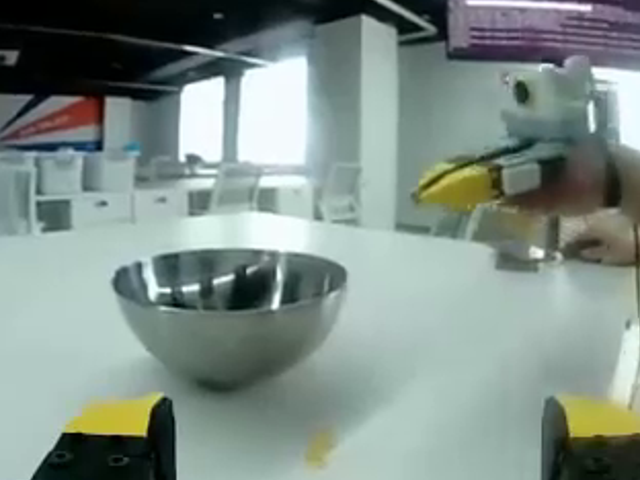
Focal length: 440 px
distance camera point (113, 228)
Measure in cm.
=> 109.7
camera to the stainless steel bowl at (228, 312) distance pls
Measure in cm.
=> 26.8
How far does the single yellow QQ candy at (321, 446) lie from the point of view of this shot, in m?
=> 0.264
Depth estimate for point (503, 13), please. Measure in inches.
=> 34.9
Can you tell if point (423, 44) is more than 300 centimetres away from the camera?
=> Yes.
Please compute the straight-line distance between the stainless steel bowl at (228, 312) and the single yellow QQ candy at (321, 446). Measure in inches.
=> 4.2
